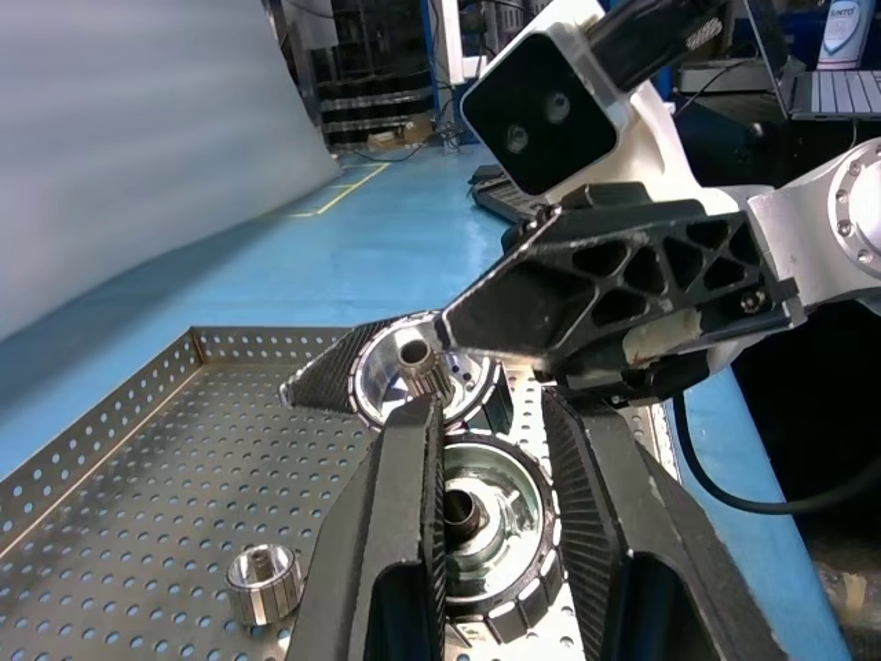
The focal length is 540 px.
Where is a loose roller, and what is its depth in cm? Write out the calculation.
Position in the image: (263, 580)
Endpoints: (257, 545), (273, 623)
Size in pixels = sqrt((273 - 257)^2 + (623 - 545)^2) = 80 px
True size: about 3.5 cm
Distance = focal length * true size / size in pixels = 540 * 3.5 / 80 = 23.6 cm
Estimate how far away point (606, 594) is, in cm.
6.5
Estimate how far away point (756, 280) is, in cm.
14.4
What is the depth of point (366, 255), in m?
0.697
